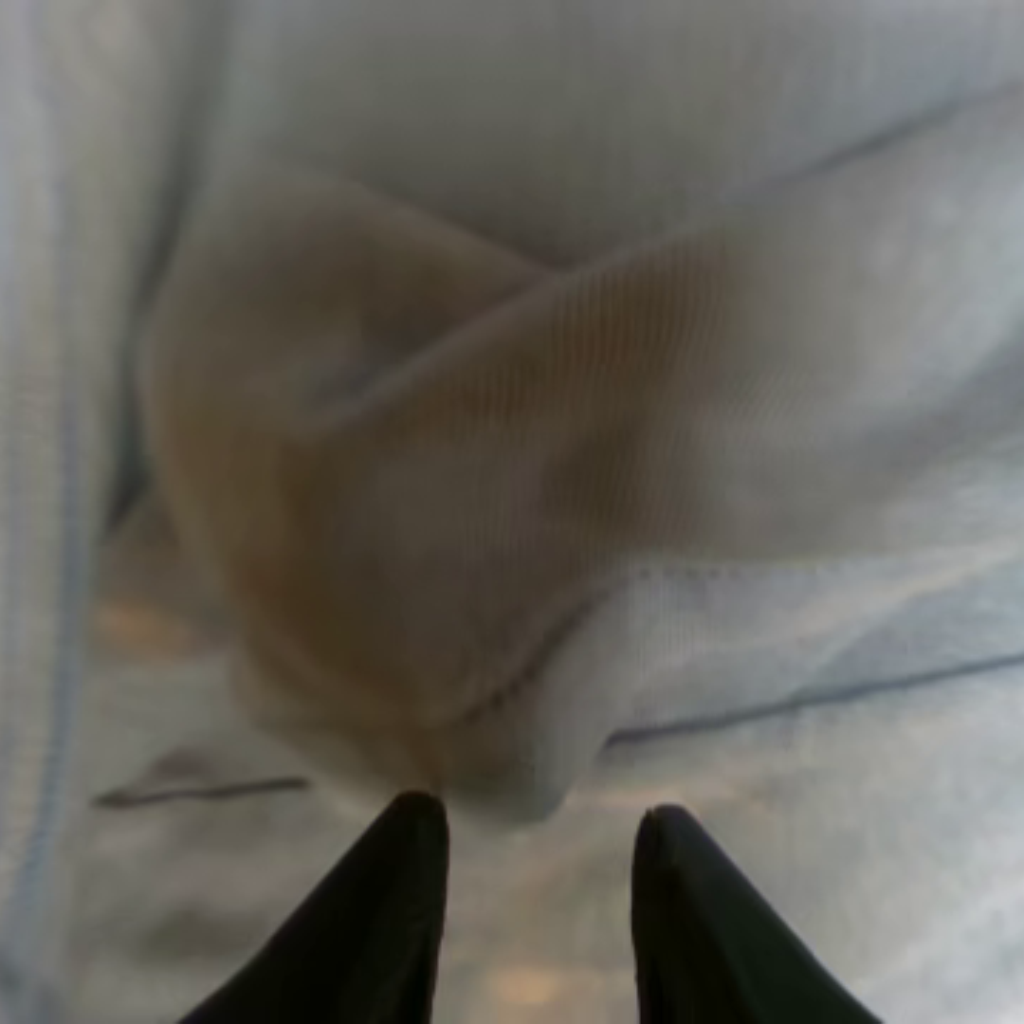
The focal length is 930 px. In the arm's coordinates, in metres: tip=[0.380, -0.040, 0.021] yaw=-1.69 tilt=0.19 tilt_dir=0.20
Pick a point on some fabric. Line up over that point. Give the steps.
Fabric: pixel (735, 411)
Going straight down, the gripper lands at: (551, 736)
Error right in the picture ≈ 0.020 m
Error up in the picture ≈ 0.042 m
Picture right, in the arm's axes = (cos(yaw), sin(yaw)) = (cos(-1.69), sin(-1.69)) = (-0.119, -0.993)
Picture up, in the arm's axes = (-sin(yaw), cos(yaw)) = (0.993, -0.119)
Move = error right * picture right + error up * picture up = 0.020 * (-0.119, -0.993) + 0.042 * (0.993, -0.119) = (0.039, -0.025) m
New position = tip + move = (0.380, -0.040) + (0.039, -0.025) = (0.419, -0.065) m
Length of the move = sqrt(0.039^2 + (-0.025)^2) = 0.046 m
Lined up before the move (within 0.02 m)? 0.046 >= 0.02, so no
